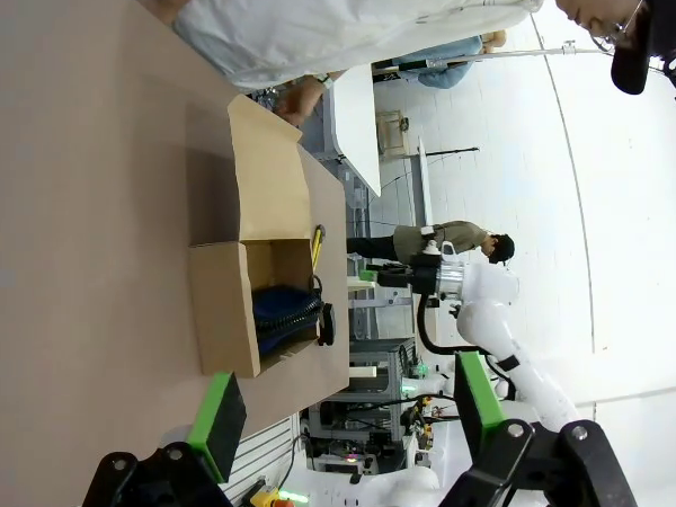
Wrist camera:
### what is distance of the spot at <405, 206> to the camera
A: 4.7 m
B: 9.1 m
A

### Quick one: depth of the box at <223, 312>?
A: 0.8 m
B: 0.5 m
B

### How far off is the spot at <637, 313> from whoever took this picture?
A: 3.6 m
B: 2.3 m
A

### how far away is the spot at <637, 313> from the box at <223, 312>
A: 9.5 m
B: 4.6 m
B

### How far off is the spot at <159, 138> from whoever took this picture?
A: 0.2 m
B: 0.1 m
C: 0.3 m
D: 0.5 m
D

### camera to the spot at <437, 185> distance pls
A: 4.6 m
B: 2.5 m
A

